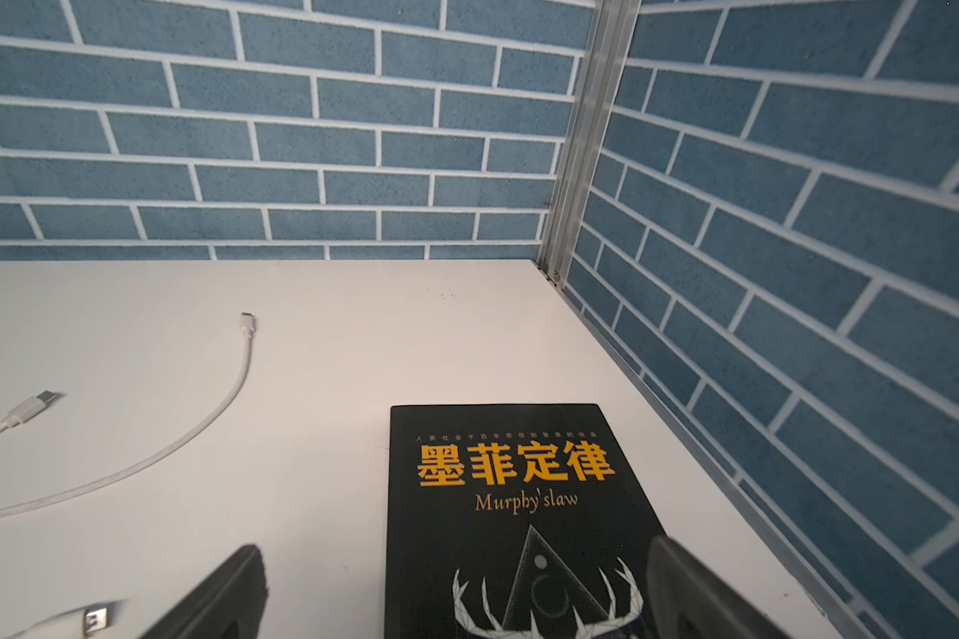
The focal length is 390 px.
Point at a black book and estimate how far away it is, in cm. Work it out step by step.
Pixel: (523, 513)
Edge pixels: (386, 536), (656, 536)
Span in pixels = 656 - 386 = 270 px
True span: about 14.5 cm
Depth = focal length * true span / span in pixels = 390 * 14.5 / 270 = 20.9 cm
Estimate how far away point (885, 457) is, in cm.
23.0
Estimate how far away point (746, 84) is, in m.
0.298
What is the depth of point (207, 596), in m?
0.075
